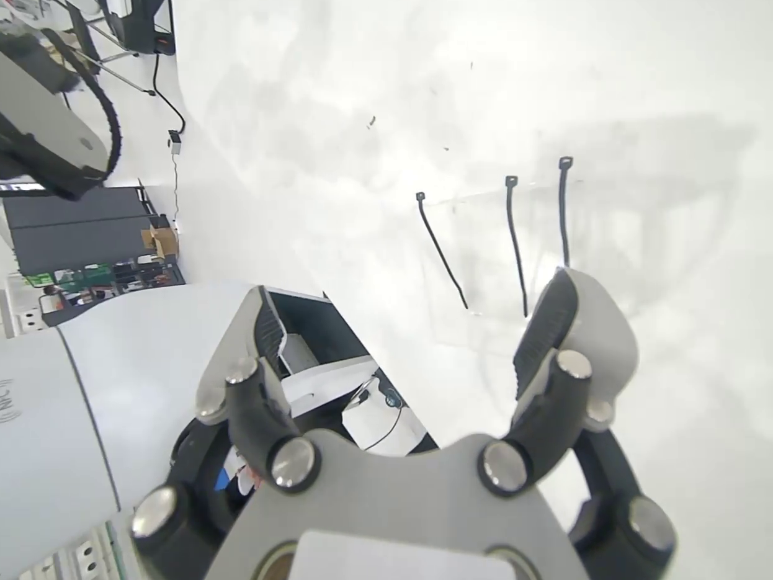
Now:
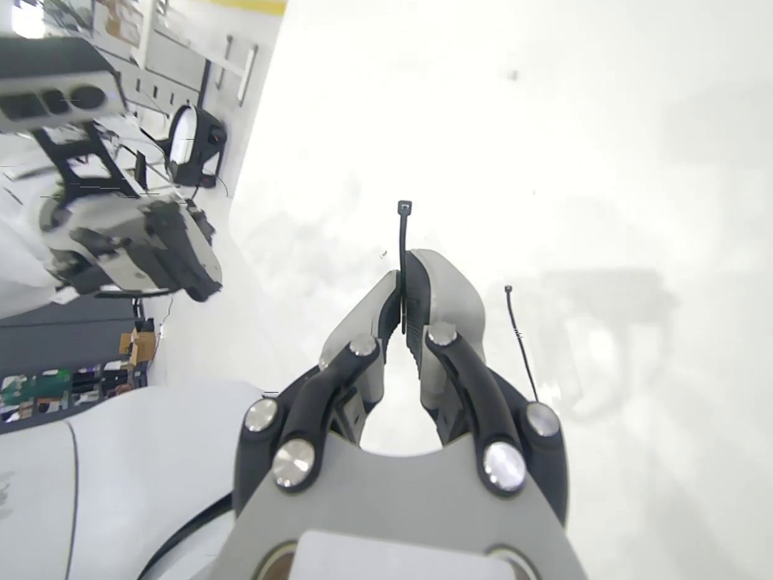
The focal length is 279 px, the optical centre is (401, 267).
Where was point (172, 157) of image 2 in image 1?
[110, 8]
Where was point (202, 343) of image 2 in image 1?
[218, 238]
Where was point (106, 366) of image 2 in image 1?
[138, 259]
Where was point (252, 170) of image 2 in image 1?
[183, 0]
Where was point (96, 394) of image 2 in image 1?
[140, 283]
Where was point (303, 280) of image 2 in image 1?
[279, 166]
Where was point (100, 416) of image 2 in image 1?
[90, 321]
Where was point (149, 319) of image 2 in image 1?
[162, 215]
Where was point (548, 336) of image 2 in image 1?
[604, 234]
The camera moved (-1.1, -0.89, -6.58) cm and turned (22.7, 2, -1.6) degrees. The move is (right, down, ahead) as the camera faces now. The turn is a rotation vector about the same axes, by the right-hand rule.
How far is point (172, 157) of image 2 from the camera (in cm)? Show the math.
In image 1: (110, 8)
Lens distortion: small
Corrected for the turn = (110, 8) rotated by (-22.7, -2, 1.6) degrees = (164, 154)
Shift in x = 164 - 172 = -8 px, too small to triangulate
Depth by eye ≈ 235.2 cm
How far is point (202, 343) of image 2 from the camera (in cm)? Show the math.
In image 1: (218, 238)
Lens distortion: small
Corrected for the turn = (218, 238) rotated by (-22.7, -2, 1.6) degrees = (196, 346)
Shift in x = 196 - 202 = -6 px, too small to triangulate
Depth by eye ≈ 274.8 cm
